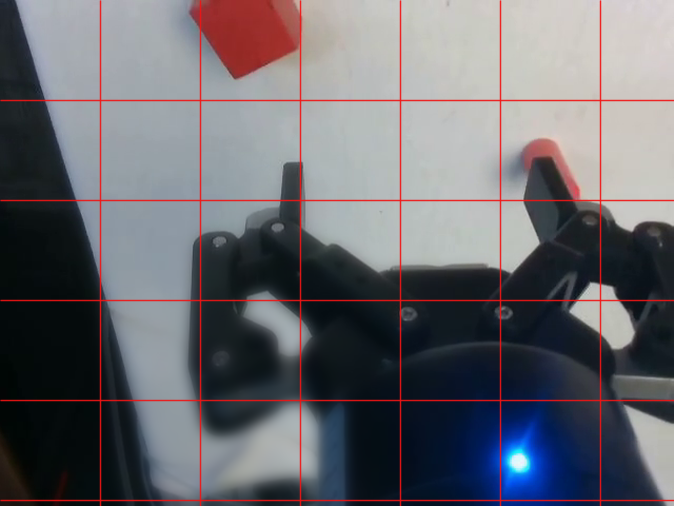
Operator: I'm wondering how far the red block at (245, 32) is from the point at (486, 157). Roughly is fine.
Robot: 22 cm.
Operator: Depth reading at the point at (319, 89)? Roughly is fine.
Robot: 48 cm.
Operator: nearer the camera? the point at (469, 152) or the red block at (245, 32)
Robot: The red block at (245, 32).
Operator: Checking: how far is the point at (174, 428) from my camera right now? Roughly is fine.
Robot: 77 cm.
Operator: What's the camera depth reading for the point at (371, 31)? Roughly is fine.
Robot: 45 cm.
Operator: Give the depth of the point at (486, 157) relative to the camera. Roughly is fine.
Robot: 51 cm.
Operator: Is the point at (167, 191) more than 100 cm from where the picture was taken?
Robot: No.
